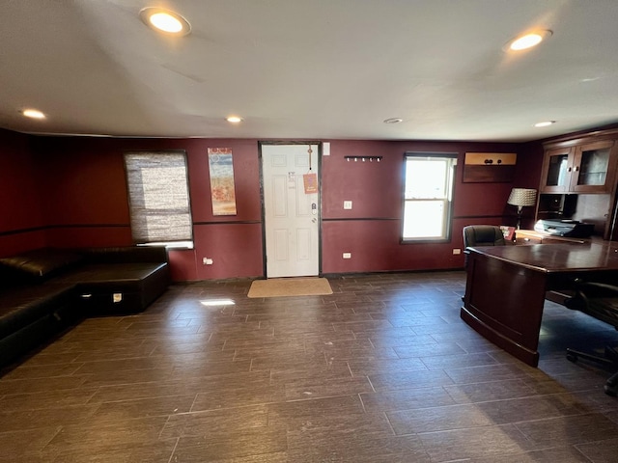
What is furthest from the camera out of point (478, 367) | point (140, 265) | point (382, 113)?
point (140, 265)

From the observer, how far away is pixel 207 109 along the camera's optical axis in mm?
2404

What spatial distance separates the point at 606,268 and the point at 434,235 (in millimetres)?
2630

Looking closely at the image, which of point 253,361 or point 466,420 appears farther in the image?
point 253,361

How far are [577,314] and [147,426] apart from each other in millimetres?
4367

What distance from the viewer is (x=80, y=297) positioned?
9.25ft

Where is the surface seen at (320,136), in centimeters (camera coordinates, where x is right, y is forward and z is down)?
(17, 371, -146)

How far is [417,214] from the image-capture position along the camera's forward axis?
4.43 metres

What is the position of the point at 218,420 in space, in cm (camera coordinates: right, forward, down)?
(-58, 156, 121)

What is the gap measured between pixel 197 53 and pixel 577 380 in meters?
3.51

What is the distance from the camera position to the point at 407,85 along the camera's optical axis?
188 cm

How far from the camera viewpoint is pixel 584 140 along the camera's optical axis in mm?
3156

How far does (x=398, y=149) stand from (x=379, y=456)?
4.00m

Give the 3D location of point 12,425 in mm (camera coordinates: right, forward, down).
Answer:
(-1862, 1520, 1220)

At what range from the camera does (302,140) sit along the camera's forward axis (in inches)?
153

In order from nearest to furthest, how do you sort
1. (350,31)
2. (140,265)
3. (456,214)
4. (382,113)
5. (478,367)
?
(350,31) < (478,367) < (382,113) < (140,265) < (456,214)

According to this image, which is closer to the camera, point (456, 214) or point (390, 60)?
point (390, 60)

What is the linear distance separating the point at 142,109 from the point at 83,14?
1439mm

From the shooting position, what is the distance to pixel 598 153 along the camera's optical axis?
3.13m

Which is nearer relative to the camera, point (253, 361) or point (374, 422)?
point (374, 422)

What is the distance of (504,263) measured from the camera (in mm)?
2264

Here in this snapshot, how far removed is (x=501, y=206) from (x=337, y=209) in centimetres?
309

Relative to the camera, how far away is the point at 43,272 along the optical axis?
2.78 meters
